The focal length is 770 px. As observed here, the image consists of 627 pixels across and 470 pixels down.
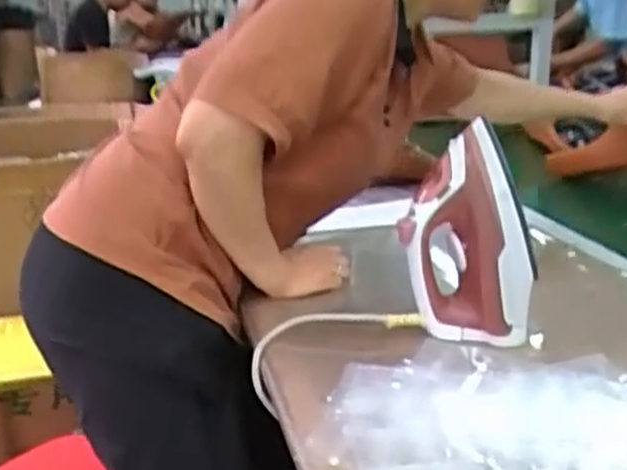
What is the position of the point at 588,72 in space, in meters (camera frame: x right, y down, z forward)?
(0.879, -0.520, 2.511)

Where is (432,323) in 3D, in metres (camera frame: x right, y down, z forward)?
(0.135, 0.101, 0.885)

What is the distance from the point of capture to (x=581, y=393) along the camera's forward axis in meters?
0.684

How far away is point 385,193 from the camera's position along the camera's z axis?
1451 millimetres

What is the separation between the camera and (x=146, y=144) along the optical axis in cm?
88.1

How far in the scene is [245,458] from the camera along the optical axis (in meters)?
0.793

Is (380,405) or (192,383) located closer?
(380,405)

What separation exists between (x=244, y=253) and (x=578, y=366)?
37.8cm

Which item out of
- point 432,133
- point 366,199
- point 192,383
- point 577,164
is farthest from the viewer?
point 432,133

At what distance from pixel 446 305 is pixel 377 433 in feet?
0.901

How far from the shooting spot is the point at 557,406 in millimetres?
676

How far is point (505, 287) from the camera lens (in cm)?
81.5

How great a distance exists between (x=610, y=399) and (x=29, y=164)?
42.79 inches

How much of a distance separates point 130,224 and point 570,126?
4.679ft

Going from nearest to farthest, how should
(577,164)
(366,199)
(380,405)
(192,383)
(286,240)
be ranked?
1. (380,405)
2. (192,383)
3. (286,240)
4. (366,199)
5. (577,164)

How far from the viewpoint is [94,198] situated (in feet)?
2.802

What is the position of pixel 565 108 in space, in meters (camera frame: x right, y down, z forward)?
(0.474, -0.238, 1.475)

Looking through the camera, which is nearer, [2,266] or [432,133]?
[2,266]

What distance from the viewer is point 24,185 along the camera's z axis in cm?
139.4

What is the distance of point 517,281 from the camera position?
81.1 cm

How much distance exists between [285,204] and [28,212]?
0.646 metres

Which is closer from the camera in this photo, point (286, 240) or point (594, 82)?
point (286, 240)

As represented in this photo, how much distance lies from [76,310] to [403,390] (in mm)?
362
